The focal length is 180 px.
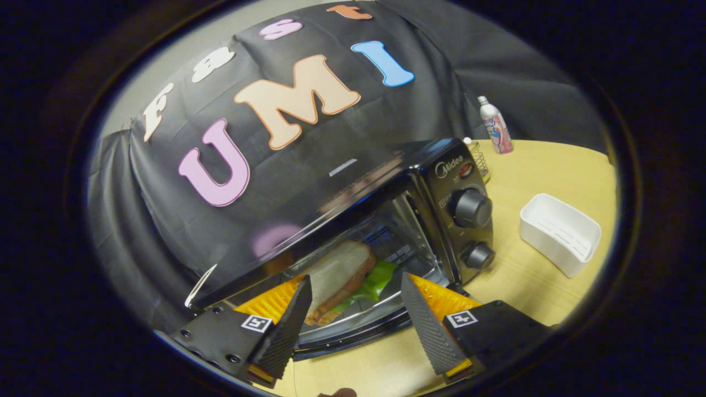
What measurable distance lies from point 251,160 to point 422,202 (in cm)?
58.6

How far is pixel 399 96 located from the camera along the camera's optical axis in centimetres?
56.8

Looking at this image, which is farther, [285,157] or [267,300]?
[285,157]

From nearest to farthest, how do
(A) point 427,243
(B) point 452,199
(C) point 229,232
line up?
(B) point 452,199, (A) point 427,243, (C) point 229,232

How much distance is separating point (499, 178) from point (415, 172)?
0.37 meters

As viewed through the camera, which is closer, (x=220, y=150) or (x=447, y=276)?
(x=447, y=276)

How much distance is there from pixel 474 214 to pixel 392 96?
672mm

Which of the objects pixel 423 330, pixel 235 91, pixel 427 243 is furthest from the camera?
pixel 235 91

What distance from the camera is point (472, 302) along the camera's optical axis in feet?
0.25

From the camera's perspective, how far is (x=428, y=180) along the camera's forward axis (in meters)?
0.11

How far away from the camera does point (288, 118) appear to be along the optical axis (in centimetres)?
50.2

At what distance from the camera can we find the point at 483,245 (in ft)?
0.44

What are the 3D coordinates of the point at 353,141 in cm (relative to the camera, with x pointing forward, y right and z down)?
(58.8, -0.9, -25.2)

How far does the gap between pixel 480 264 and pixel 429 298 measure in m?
0.07

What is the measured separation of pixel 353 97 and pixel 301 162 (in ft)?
1.08

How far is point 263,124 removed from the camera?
0.49m

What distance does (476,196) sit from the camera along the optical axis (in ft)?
0.35

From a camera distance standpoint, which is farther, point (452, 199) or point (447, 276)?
point (447, 276)

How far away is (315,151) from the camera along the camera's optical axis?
565 millimetres

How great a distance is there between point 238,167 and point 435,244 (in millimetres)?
625

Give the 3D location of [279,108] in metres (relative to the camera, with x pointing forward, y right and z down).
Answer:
(0.479, -0.256, -0.372)

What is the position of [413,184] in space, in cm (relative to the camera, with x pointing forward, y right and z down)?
(10.9, 3.6, -1.5)

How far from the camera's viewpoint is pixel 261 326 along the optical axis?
0.182 ft
